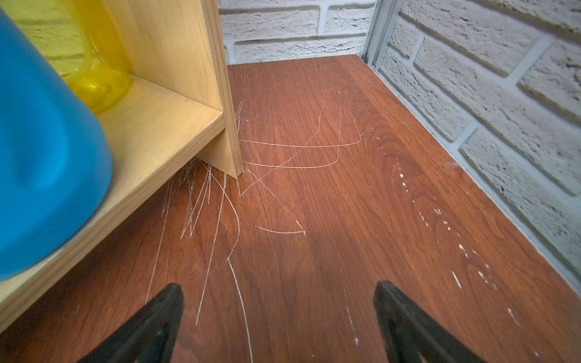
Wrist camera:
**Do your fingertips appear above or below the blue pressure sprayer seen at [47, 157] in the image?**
below

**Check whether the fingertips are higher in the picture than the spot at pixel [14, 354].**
yes

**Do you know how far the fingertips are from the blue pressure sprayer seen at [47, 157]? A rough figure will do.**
4 inches

